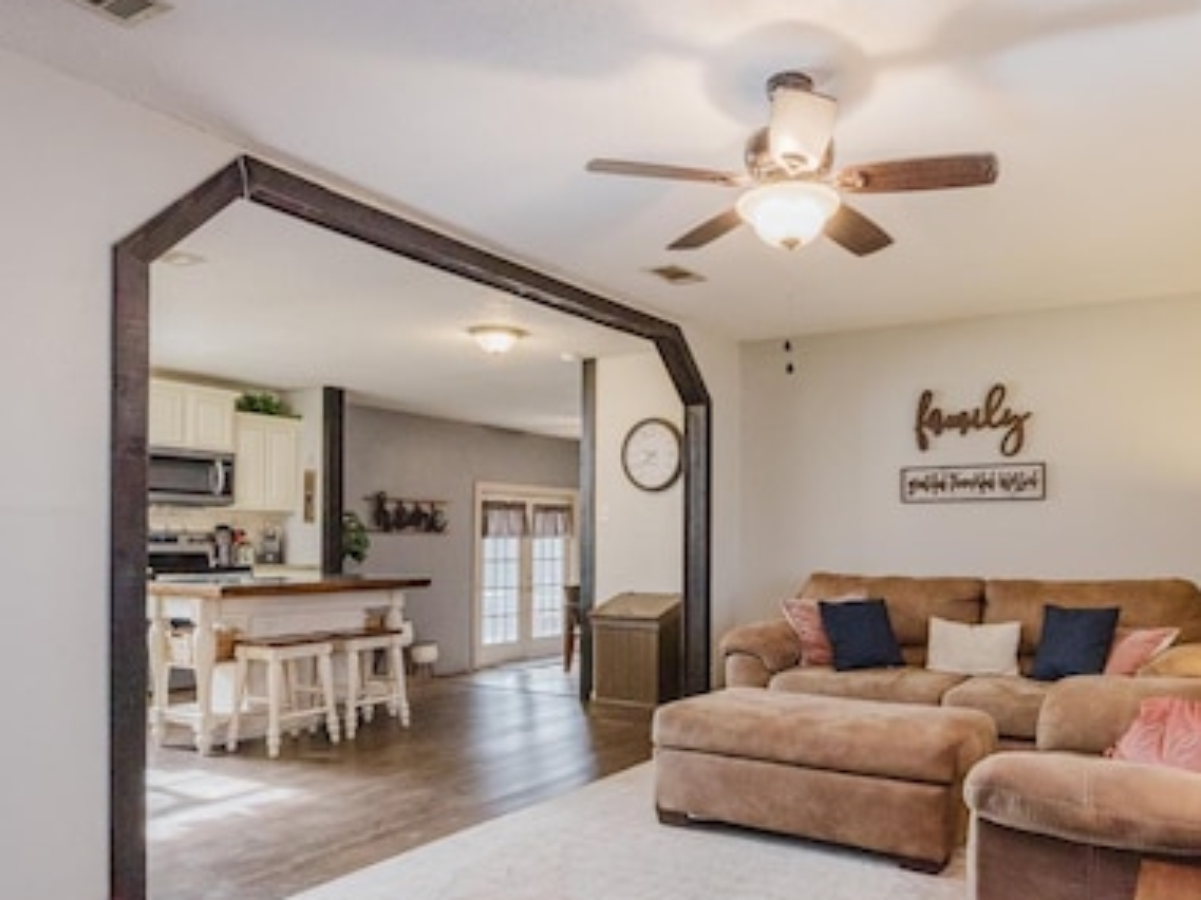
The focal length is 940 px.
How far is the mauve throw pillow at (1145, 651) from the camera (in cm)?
463.9
